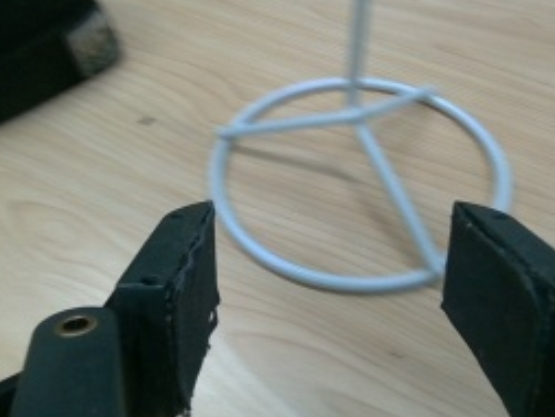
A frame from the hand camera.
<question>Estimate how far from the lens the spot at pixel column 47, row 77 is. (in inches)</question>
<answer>10.6 in</answer>
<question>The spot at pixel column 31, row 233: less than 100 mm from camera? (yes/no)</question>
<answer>No</answer>
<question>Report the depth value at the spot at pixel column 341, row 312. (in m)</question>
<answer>0.176 m</answer>
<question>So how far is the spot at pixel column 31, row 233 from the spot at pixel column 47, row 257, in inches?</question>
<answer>0.7 in</answer>
